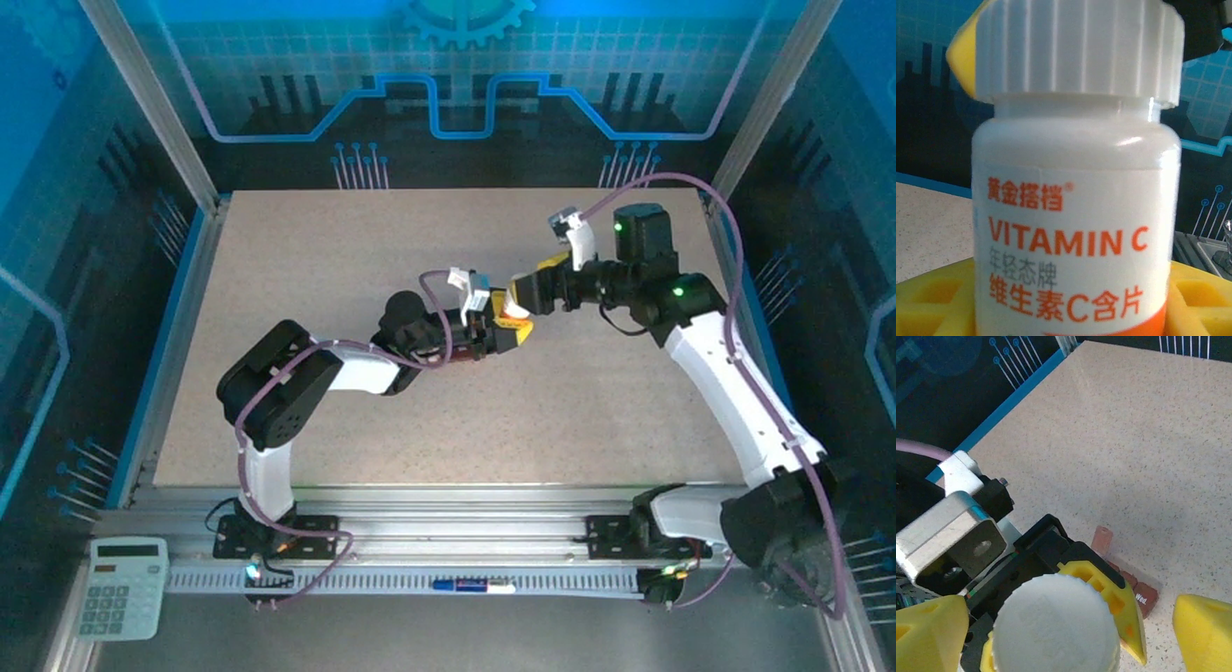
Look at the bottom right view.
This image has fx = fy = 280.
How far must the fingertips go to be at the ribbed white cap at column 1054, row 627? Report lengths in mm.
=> 10
